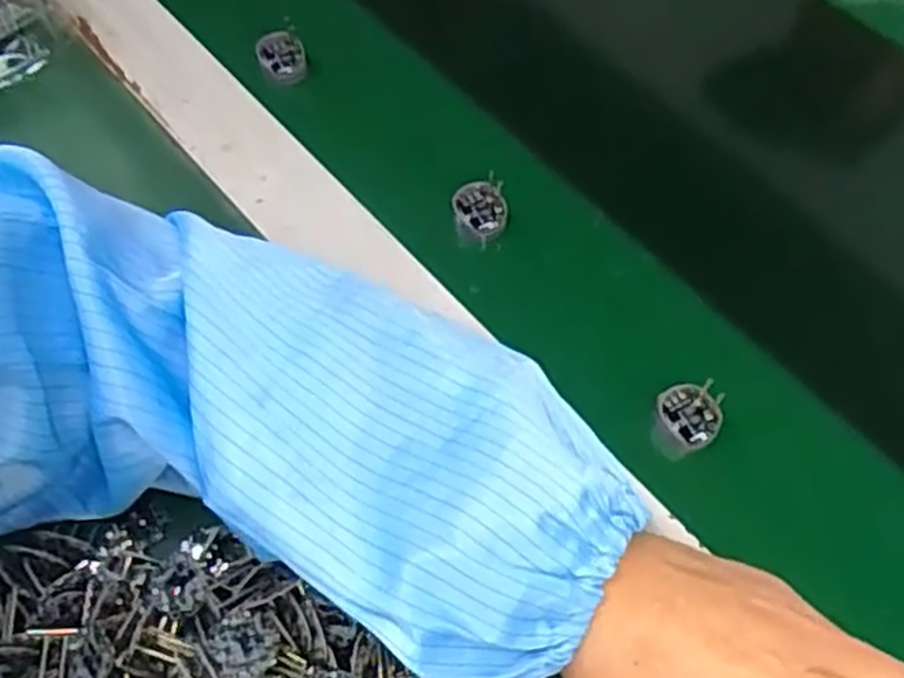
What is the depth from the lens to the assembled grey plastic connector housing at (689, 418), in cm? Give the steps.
Edges: (682, 383), (682, 457)
Actual size parallel to the image plane: about 3.3 cm
Size in pixels = 457 - 383 = 74 px
Focal length: about 850 px
Distance from the camera = focal length * actual size / size in pixels = 850 * 3.3 / 74 = 37.9 cm
